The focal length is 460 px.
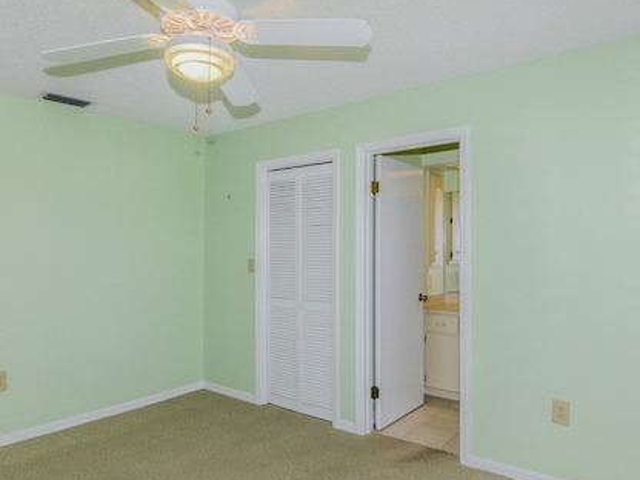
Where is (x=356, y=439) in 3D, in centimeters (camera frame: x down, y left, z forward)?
(139, -26, 318)

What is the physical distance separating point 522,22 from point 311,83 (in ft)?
4.34

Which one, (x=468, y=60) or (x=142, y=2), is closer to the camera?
(x=142, y=2)

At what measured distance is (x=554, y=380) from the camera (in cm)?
245

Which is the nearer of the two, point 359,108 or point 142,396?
point 359,108

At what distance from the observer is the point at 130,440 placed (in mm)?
3244

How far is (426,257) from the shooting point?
4.52 metres

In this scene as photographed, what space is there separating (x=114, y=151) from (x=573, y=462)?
12.5 ft

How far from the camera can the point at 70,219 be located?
3.57 meters

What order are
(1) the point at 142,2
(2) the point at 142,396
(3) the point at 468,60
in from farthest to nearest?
(2) the point at 142,396 → (3) the point at 468,60 → (1) the point at 142,2

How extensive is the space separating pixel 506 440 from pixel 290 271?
2020 millimetres

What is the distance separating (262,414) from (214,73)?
2.78m

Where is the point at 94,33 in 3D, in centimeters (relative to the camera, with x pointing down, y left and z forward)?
(-100, 108, 232)

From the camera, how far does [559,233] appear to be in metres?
2.46

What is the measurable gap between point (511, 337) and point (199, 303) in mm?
2881

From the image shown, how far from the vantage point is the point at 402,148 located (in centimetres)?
310

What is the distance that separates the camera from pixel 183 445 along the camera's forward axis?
3.14 metres

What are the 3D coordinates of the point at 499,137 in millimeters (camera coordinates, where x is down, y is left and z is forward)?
(-599, -1057, 2671)

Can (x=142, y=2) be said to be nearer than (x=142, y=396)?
Yes

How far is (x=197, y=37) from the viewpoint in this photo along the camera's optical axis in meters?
1.66

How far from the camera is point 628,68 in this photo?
2268 millimetres

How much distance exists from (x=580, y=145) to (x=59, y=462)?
141 inches

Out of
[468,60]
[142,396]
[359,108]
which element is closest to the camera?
[468,60]
